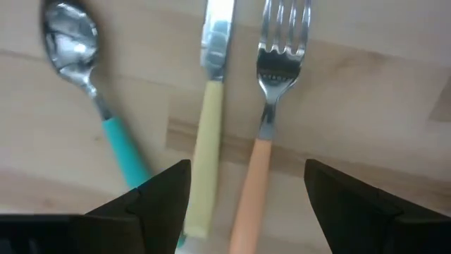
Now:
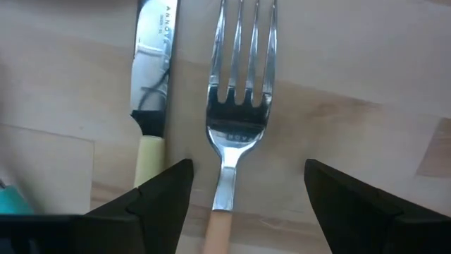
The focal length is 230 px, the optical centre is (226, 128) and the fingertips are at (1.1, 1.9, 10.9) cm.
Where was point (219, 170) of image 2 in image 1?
[264, 107]
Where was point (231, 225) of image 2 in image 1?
[270, 154]
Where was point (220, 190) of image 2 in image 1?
[263, 123]
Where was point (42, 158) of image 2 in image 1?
[136, 98]
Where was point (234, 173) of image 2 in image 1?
[275, 110]
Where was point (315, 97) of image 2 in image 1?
[341, 52]
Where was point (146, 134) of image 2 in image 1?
[210, 79]
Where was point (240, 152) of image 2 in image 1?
[279, 93]
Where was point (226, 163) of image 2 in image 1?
[269, 101]
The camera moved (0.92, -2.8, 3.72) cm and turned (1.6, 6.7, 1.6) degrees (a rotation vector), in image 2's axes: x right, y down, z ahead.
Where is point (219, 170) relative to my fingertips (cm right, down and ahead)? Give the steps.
Same point in image 1: (264, 107)
Lens distortion: small
Without the rotation = (264, 107) rotated by (-1.6, -6.7, -1.6) degrees = (236, 113)
Parallax in y = 113 - 170 = -57 px
Pixels from centre = 113 - 128 = -15 px
Depth = (focal length * move down - pixels from centre * move ahead) / parallax = (230 * (-2.8) - (-15) * 3.72) / (-57) = (-644 - (-55.8)) / (-57) = -588.2 / (-57) = 10.3 cm
Right of the camera = (x - centre x) * depth / focal length = (219 - 226) * 10.3 / 230 = -0.3 cm
Down from the camera = (y - centre y) * depth / focal length = (170 - 128) * 10.3 / 230 = 1.9 cm
From the fingertips = (right, down, depth) - fingertips = (-0.3, 1.9, 10.3) - (1.1, 1.9, 10.9) = (-1.4, 0.0, -0.6) cm
Is that point where the fingertips would close? yes
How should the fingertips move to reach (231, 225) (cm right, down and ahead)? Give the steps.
Same point in image 1: (270, 154)
Lens distortion: small
Without the rotation = (270, 154) rotated by (-1.6, -6.7, -1.6) degrees = (243, 159)
Parallax in y = 159 - 225 = -66 px
Pixels from centre = 159 - 128 = 31 px
Depth = (focal length * move down - pixels from centre * move ahead) / parallax = (230 * (-2.8) - 31 * 3.72) / (-66) = (-644 - 115.32) / (-66) = -759.32 / (-66) = 11.5 cm
Right of the camera = (x - centre x) * depth / focal length = (231 - 226) * 11.5 / 230 = 0.2 cm
Down from the camera = (y - centre y) * depth / focal length = (225 - 128) * 11.5 / 230 = 4.8 cm
From the fingertips = (right, down, depth) - fingertips = (0.2, 4.8, 11.5) - (1.1, 1.9, 10.9) = (-0.9, 2.9, 0.6) cm
Is that point where the fingertips would close? no
